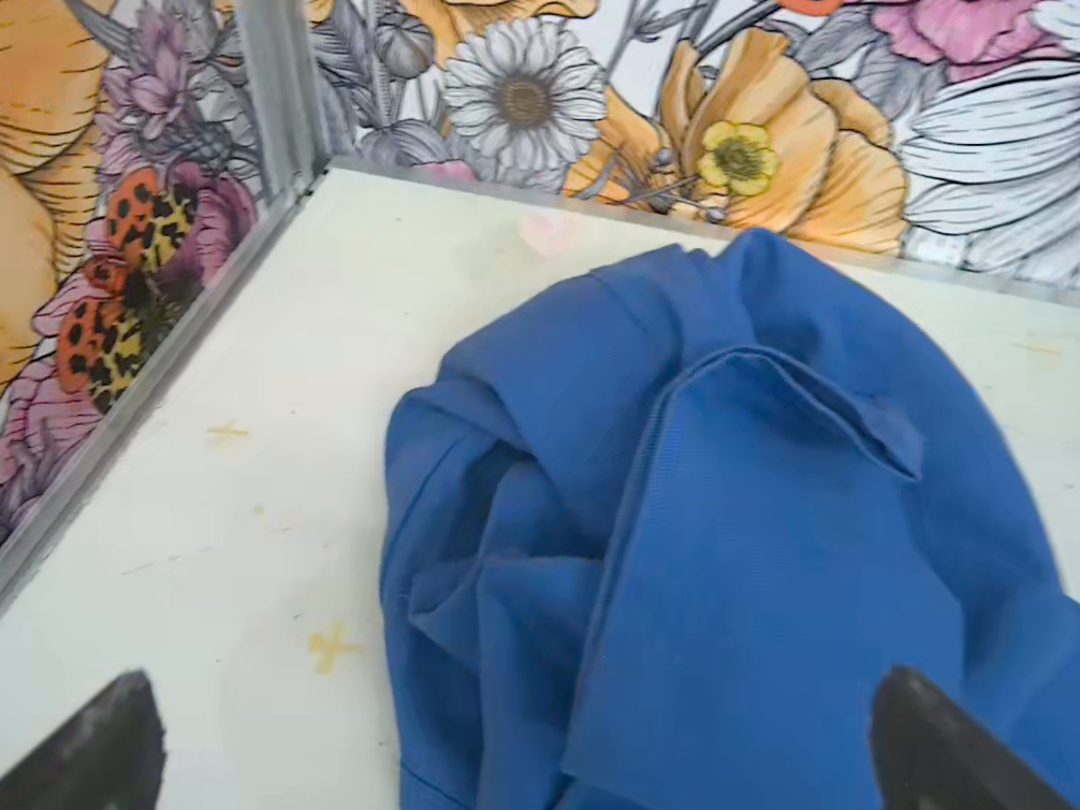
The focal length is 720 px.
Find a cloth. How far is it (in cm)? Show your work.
Pixel: (800, 558)
Edge pixels: (386, 641), (1057, 580)
Size in the image = sqrt((1057 - 386)**2 + (641 - 580)**2) = 674 px
Actual size ~ 25.8 cm
Distance from the camera = focal length * actual size / size in the image = 720 * 25.8 / 674 = 27.6 cm
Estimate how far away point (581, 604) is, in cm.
24.5
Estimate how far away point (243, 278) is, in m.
0.493
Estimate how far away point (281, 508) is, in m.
0.372
